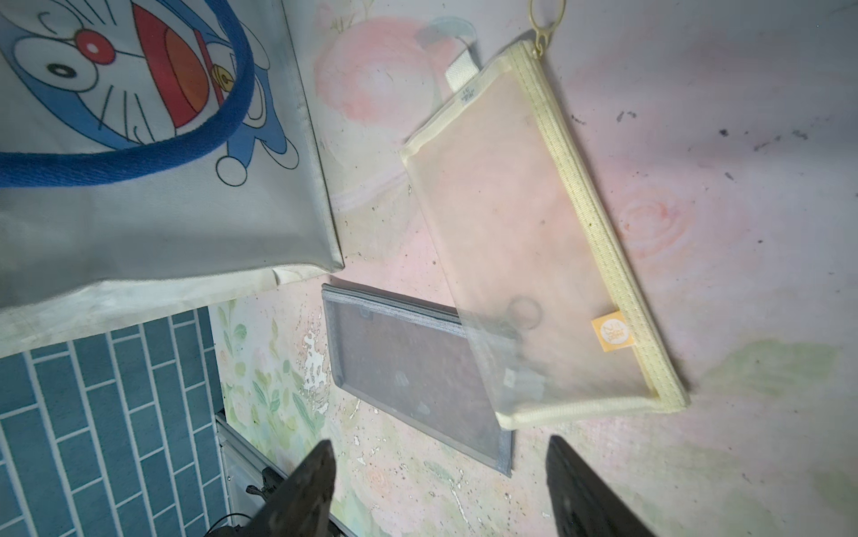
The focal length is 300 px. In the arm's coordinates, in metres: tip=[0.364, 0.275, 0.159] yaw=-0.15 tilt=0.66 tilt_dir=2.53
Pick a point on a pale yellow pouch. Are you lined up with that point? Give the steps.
Pale yellow pouch: pixel (537, 271)
Going straight down, the gripper lands at: (551, 323)
Offset right in the picture ~ -0.012 m
Offset up in the picture ~ 0.034 m
Picture right, in the arm's axes = (cos(yaw), sin(yaw)) = (cos(-0.15), sin(-0.15)) = (0.989, -0.149)
Picture up, in the arm's axes = (-sin(yaw), cos(yaw)) = (0.149, 0.989)
Move = offset right * picture right + offset up * picture up = -0.012 * (0.989, -0.149) + 0.034 * (0.149, 0.989) = (-0.007, 0.035) m
Goal = tip + move = (0.364, 0.275) + (-0.007, 0.035) = (0.357, 0.310) m
Length of the move = sqrt((-0.007)**2 + 0.035**2) = 0.036 m
Lined up (within 0.02 m)? 0.036 >= 0.02, so no
